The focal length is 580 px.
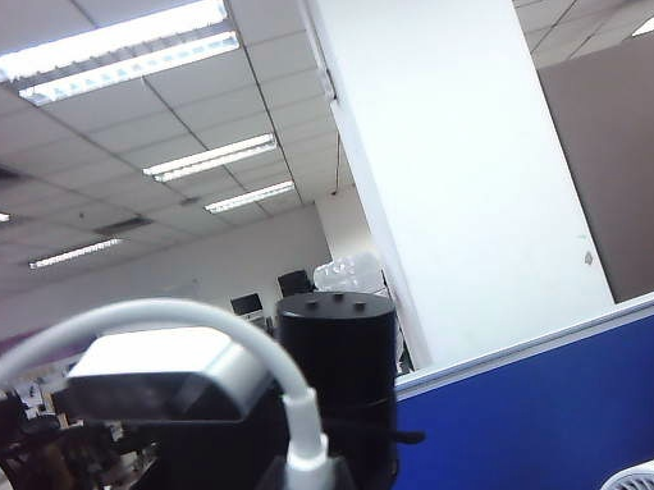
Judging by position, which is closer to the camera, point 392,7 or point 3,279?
point 392,7

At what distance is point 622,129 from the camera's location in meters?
2.029

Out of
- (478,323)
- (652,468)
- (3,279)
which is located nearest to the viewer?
(652,468)

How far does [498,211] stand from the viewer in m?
2.033

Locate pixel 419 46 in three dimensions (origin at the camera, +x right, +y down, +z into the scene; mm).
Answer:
(333, -717, 2088)

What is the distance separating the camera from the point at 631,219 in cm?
200.3

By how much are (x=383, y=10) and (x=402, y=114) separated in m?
0.384

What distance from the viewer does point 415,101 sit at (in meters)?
2.079

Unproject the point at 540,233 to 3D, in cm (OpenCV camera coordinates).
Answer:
(75.6, -4.1, 201.9)

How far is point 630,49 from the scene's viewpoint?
2038 mm

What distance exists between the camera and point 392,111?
2081mm

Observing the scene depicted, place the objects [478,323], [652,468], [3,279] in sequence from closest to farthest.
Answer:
[652,468] → [478,323] → [3,279]

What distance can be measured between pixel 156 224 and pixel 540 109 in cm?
521.8

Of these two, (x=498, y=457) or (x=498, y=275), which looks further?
(x=498, y=275)

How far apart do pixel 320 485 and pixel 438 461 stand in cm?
66.9

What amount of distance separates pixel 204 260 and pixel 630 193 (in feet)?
17.119

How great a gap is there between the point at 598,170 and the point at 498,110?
41.9cm

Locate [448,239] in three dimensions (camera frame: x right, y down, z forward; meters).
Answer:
(0.430, -0.018, 2.031)

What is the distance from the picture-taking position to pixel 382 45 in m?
2.095

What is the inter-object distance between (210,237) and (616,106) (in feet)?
17.049

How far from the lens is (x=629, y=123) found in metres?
2.024

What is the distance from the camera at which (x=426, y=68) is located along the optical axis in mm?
2083

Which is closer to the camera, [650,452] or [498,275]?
[650,452]
